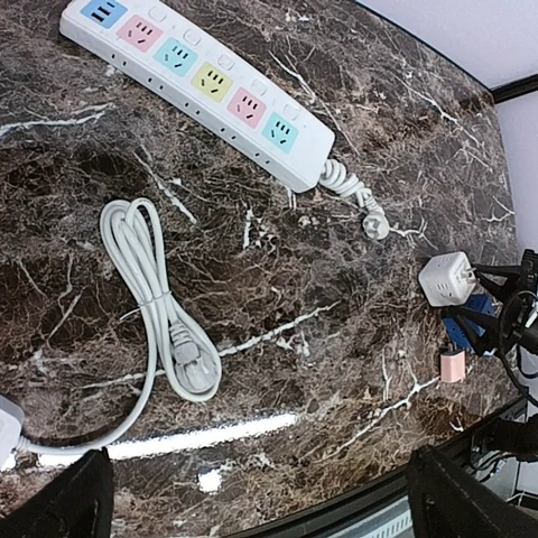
**Would the white plug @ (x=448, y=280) survive a crop that discards everything to the right of the gripper?**
no

**Sorting the image centre and the white plug by x ascending, which comes first, the centre or the object?**
the centre

